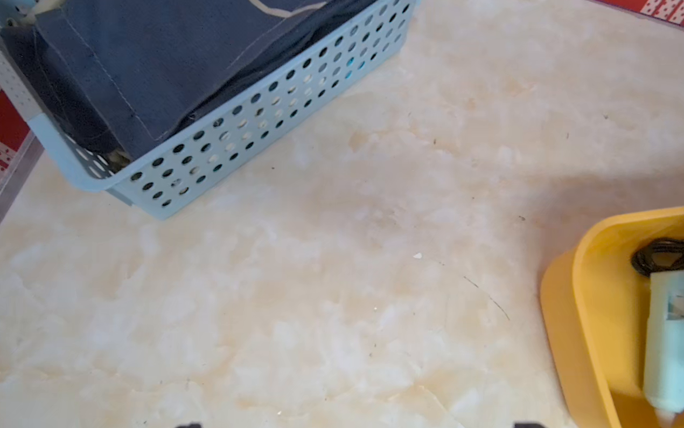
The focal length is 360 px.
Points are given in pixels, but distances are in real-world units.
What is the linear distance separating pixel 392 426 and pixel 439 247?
134mm

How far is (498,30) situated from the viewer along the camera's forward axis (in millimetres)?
375

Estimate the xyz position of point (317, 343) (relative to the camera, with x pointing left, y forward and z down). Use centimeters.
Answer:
(1.8, 27.2, 9.2)

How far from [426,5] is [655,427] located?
398 millimetres

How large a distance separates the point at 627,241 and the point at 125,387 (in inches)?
15.84

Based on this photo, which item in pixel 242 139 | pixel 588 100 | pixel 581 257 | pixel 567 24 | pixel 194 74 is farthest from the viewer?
pixel 567 24

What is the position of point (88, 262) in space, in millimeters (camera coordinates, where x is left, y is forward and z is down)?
(194, 286, 36)

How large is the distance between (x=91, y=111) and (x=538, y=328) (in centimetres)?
36.4

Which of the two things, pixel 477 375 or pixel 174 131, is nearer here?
pixel 174 131

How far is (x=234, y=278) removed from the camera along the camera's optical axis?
28.6 cm

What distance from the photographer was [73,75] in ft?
0.856

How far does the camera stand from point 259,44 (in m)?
0.243

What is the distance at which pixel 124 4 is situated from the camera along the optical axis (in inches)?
10.63

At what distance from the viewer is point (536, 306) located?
28.8 centimetres

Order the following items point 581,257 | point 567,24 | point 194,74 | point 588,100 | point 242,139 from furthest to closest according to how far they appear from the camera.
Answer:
point 567,24
point 588,100
point 242,139
point 194,74
point 581,257

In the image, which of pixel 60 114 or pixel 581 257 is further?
pixel 60 114

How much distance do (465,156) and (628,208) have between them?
0.152 meters

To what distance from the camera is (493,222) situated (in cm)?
30.8

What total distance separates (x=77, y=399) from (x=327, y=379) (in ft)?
0.576

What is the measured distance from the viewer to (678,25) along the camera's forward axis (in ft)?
1.418

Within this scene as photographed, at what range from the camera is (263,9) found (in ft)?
0.860

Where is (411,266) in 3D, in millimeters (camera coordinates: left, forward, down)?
(-57, 293, 40)

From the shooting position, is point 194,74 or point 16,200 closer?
point 194,74
